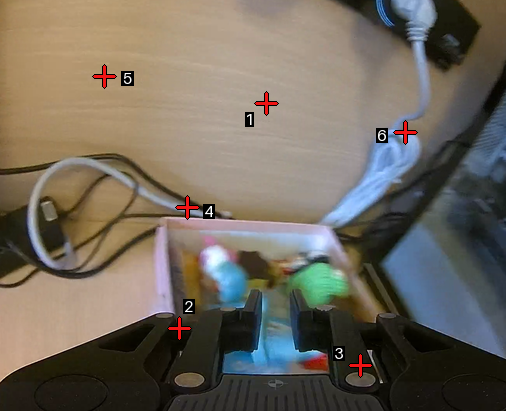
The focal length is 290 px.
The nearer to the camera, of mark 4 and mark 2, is mark 2.
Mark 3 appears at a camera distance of 6.0 cm.
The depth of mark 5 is 21.3 cm.
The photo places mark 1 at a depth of 27.4 cm.
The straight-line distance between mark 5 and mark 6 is 30.8 cm.
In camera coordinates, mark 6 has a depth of 28.4 cm.
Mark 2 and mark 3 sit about 5.6 cm from each other.
